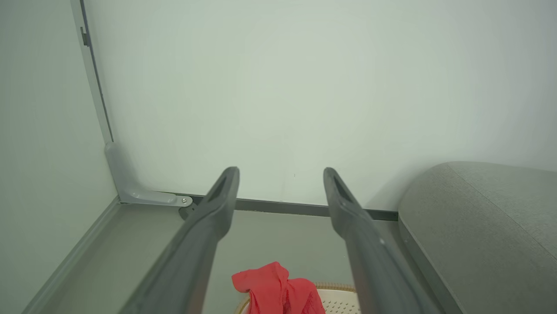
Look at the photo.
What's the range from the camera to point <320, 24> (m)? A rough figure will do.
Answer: 0.46m.
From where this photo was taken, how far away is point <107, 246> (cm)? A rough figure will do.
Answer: 56cm.
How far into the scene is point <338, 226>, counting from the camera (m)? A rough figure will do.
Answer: 0.10m.
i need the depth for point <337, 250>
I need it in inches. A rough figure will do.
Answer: 27in.
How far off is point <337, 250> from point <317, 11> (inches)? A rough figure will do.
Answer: 26in.
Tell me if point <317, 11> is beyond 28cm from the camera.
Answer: Yes.
